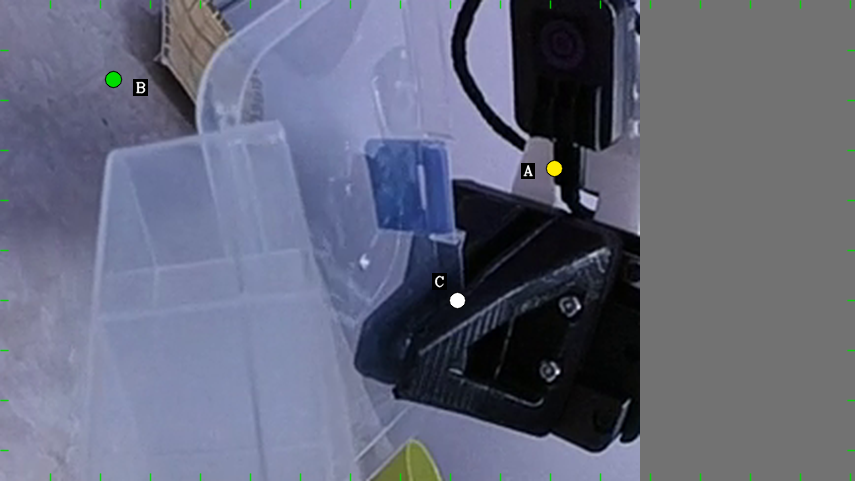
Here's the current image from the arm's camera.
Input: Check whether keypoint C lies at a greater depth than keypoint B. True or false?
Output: False.
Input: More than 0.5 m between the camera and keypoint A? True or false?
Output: False.
